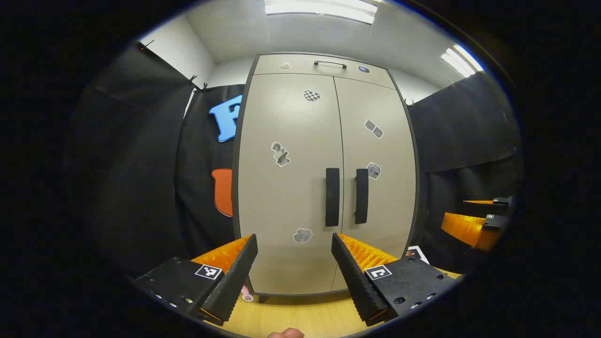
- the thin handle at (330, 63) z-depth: 36.3 cm
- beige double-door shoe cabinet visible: Yes
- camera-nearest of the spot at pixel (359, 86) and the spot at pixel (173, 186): The spot at pixel (359, 86)
